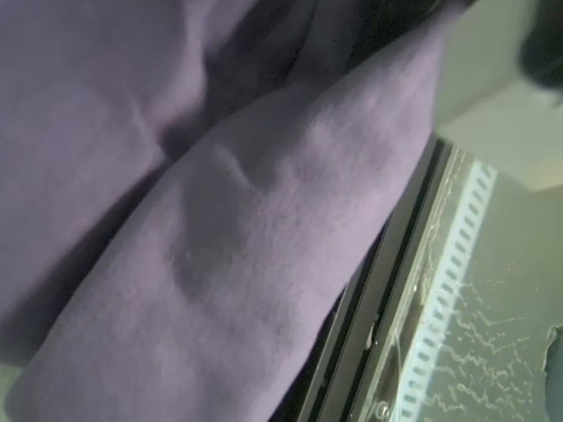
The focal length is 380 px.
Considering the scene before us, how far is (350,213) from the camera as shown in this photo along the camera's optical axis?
139 millimetres

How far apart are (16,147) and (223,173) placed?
0.257 ft

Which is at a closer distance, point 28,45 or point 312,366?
point 28,45

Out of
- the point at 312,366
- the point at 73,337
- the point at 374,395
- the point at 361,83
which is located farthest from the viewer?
the point at 374,395

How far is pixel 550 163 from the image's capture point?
0.296 feet

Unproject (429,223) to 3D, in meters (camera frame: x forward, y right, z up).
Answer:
(0.295, 0.106, -0.010)

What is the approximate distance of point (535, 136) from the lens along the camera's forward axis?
8.5cm

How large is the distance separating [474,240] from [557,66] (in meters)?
0.29

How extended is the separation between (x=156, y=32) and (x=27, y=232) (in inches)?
3.66

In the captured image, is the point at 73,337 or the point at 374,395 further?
the point at 374,395

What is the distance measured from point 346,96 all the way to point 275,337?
0.270 ft

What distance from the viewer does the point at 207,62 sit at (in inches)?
6.76

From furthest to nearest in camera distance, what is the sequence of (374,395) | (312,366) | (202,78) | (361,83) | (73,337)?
(374,395), (312,366), (202,78), (361,83), (73,337)

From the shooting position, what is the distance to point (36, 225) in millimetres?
137

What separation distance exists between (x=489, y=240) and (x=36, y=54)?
352 mm

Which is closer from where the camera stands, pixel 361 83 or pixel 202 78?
pixel 361 83

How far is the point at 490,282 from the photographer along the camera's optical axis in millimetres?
359

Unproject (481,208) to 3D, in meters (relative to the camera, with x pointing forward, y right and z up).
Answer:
(0.338, 0.162, 0.000)

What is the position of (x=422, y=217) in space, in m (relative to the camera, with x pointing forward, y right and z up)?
(0.290, 0.099, -0.005)

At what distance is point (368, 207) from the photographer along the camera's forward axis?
0.466ft

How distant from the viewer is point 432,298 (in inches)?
12.13

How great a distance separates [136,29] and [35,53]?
0.04 meters

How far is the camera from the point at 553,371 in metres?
0.47
